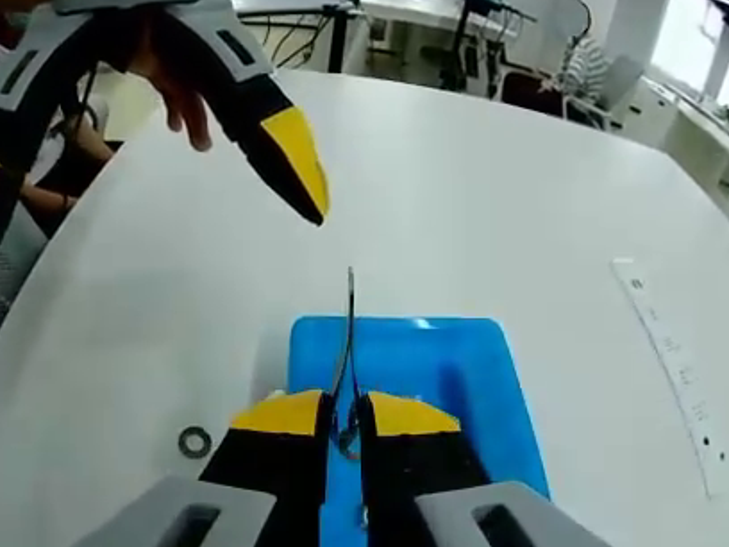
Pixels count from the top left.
I need to know: is point (306,13) nearer the camera than point (174,458) is? Answer yes or no. Answer: No.
I'm trying to figure out if point (86,158) or point (134,342) is closer to the camera. Which? Answer: Point (134,342).
Please verify whether the lens is less than 0.25 metres from point (249,70). Answer yes or no. Answer: Yes.
How far off is point (92,240) from whoever took this picture? Answer: 0.264 metres.
What's the depth to point (486,81)? Answer: 1.955 metres.
What distance separates point (249,70) from point (486,81)? Answer: 2.237 metres.
